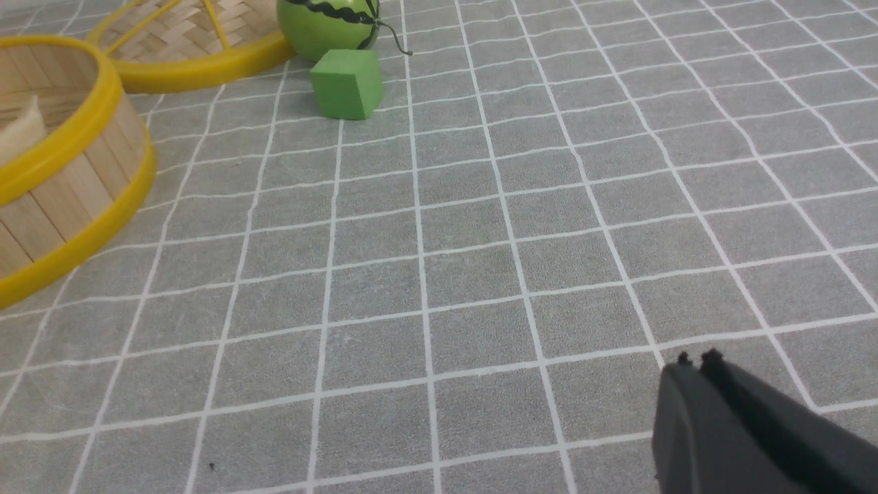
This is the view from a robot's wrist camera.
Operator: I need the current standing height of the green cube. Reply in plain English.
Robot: The green cube stands 34 millimetres high.
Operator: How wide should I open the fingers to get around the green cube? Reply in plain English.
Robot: To grasp the green cube, the gripper must open about 48 millimetres.
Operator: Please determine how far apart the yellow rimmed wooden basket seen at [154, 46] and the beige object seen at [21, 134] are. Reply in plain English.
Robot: distance from the yellow rimmed wooden basket seen at [154, 46] to the beige object seen at [21, 134] is roughly 165 millimetres
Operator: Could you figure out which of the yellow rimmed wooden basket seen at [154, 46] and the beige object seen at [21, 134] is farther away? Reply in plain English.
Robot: Of the yellow rimmed wooden basket seen at [154, 46] and the beige object seen at [21, 134], the one sitting further away is the yellow rimmed wooden basket.
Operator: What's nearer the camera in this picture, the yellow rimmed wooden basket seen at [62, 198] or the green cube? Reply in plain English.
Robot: Comparing the yellow rimmed wooden basket seen at [62, 198] with the green cube, the nearer to the camera is the yellow rimmed wooden basket.
